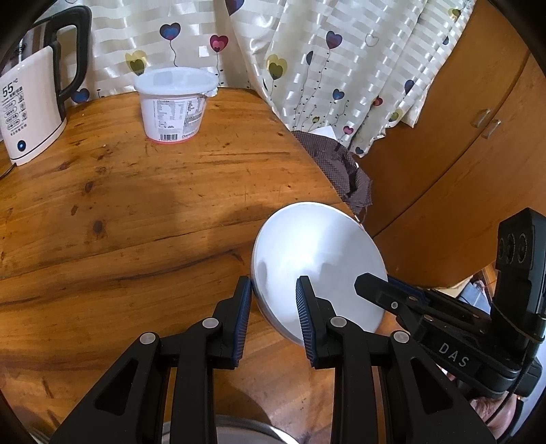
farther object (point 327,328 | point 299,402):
Point 299,402
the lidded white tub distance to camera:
19.8 cm
